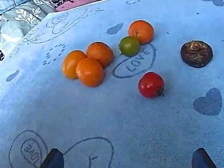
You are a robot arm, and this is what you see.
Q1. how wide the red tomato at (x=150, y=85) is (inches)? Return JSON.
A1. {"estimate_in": 1.1}

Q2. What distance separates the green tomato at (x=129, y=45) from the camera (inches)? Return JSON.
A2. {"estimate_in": 11.4}

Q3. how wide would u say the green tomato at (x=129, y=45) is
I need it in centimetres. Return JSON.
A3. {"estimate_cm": 3.0}

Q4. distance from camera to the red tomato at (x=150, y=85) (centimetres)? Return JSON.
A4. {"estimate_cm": 22.0}

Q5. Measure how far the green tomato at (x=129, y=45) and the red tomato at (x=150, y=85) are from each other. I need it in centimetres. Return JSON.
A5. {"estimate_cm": 9.5}

